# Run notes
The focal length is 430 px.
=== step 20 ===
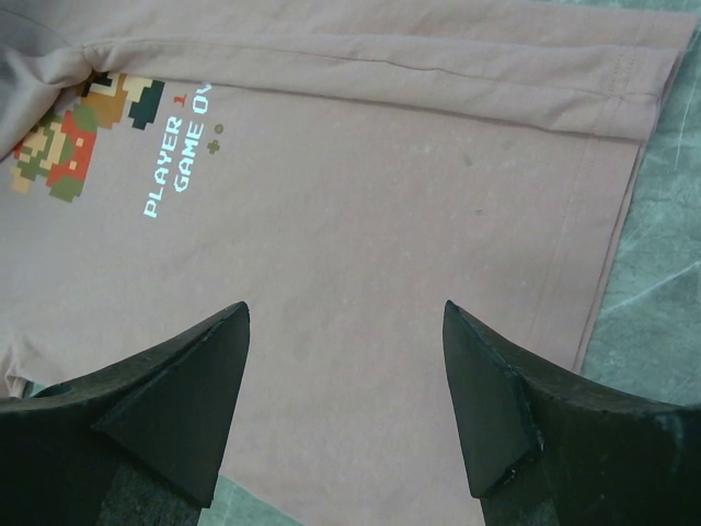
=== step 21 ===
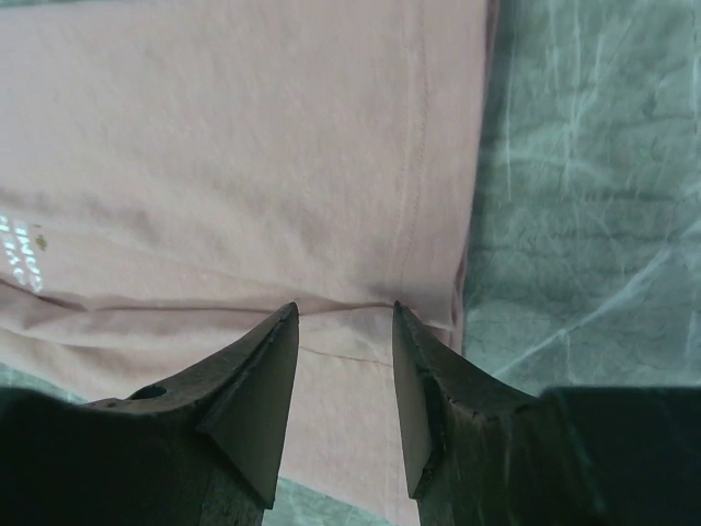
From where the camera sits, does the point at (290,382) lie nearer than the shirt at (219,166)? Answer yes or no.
yes
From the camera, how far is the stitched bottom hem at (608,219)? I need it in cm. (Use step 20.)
23.5
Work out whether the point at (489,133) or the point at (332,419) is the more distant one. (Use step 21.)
point at (332,419)
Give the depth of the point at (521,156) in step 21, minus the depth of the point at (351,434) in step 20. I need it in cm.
-13.3
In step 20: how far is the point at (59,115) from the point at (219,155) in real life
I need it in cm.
17.2
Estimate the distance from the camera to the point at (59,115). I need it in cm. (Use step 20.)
36.8
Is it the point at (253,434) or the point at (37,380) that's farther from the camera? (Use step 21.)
point at (37,380)
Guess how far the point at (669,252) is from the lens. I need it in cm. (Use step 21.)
13.1
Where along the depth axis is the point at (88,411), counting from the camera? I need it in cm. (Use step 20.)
6.3
